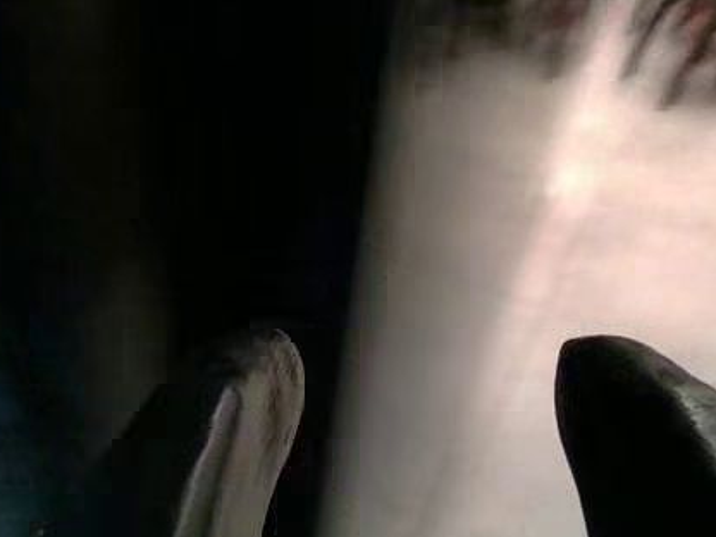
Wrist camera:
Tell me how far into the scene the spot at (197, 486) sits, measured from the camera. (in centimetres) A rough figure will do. 6 centimetres
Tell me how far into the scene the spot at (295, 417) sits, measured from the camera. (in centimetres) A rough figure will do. 10 centimetres
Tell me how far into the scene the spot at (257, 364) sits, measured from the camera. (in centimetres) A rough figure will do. 8 centimetres
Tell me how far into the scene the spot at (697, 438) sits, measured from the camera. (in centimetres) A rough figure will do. 7 centimetres
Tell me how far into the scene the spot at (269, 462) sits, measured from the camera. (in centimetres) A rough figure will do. 9 centimetres
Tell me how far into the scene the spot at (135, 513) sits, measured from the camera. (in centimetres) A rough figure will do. 6 centimetres
